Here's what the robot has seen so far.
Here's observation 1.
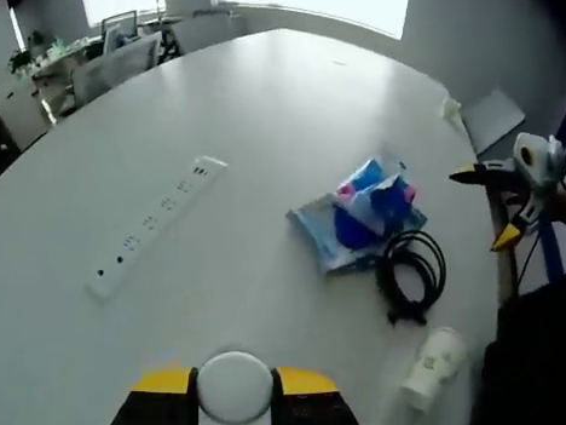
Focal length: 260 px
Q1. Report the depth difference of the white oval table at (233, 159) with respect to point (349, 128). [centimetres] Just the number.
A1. -8.6

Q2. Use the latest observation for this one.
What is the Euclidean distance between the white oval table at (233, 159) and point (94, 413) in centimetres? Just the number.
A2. 46.5

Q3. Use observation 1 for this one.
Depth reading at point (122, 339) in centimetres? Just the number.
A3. 25.2

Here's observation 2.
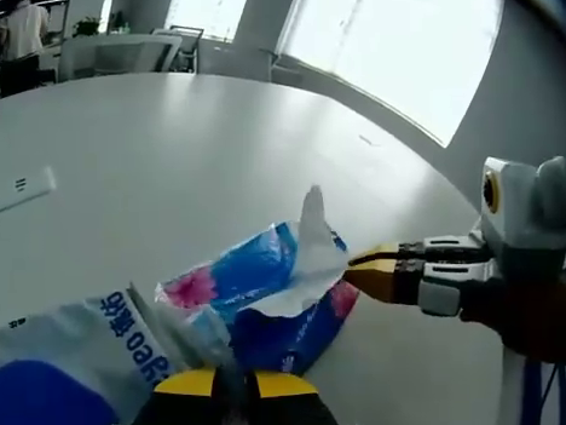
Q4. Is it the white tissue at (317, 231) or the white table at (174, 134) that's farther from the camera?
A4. white table

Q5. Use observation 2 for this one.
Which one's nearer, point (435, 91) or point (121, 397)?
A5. point (121, 397)

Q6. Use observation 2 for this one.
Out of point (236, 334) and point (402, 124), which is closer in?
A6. point (236, 334)

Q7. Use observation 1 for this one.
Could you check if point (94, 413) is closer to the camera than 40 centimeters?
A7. Yes.

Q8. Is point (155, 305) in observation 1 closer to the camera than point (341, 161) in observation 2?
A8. Yes.

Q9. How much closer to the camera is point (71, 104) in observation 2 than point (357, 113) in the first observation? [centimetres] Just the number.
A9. 22.5

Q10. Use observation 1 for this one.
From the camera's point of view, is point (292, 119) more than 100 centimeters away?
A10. No.

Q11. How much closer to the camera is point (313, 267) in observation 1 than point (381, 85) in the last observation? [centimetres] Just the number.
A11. 146.4

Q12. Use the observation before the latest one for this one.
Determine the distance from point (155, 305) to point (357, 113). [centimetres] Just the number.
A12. 59.1

